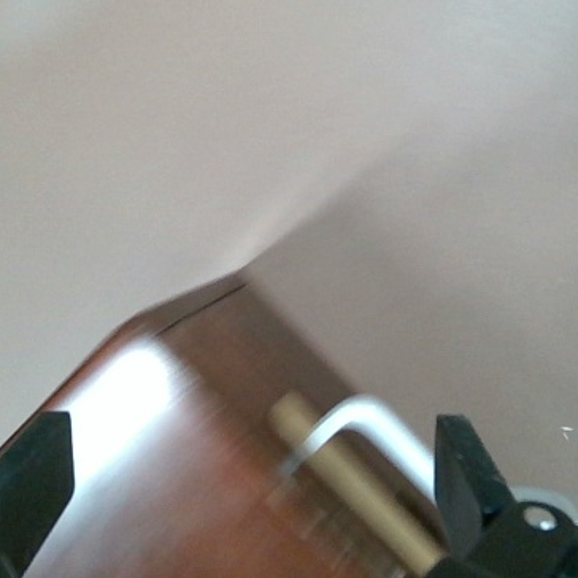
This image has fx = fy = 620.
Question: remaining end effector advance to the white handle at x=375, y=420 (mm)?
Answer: Estimated 115 millimetres.

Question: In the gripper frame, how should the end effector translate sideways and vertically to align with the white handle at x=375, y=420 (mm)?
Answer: You'd move 48 millimetres right and 42 millimetres down.

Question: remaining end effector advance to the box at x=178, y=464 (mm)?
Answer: Estimated 66 millimetres.

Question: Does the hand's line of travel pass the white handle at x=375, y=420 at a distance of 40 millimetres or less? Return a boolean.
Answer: False

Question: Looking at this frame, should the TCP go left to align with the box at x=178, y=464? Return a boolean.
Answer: True

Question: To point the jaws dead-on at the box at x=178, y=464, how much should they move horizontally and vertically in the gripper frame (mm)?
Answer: Move 33 millimetres left and 39 millimetres down.

